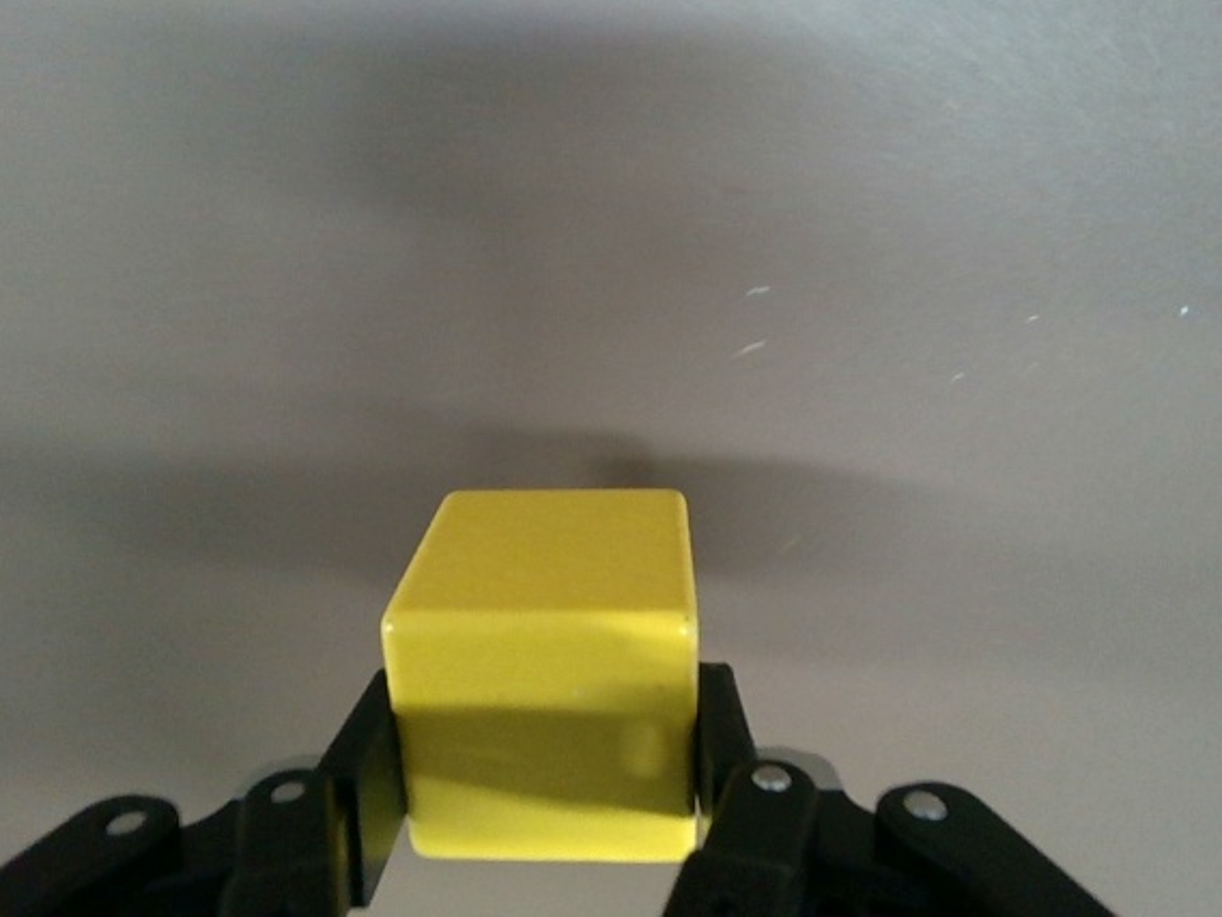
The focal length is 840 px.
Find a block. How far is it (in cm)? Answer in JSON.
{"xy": [543, 614], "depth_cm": 12.7}
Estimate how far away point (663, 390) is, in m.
0.19
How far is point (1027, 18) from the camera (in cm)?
15.0
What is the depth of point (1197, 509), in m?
0.18
